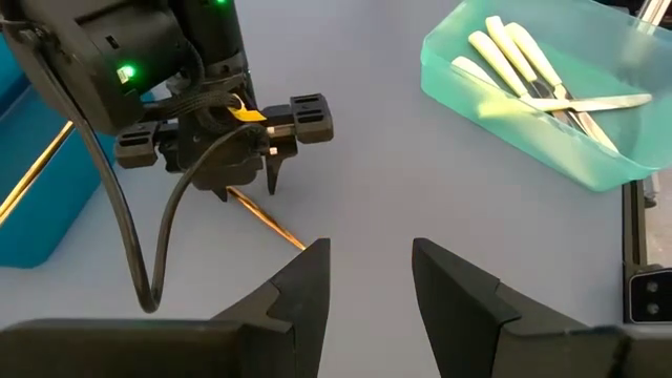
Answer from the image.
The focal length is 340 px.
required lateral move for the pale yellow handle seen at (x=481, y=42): right
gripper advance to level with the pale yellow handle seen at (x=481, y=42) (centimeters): 38.8
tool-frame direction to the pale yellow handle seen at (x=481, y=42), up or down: up
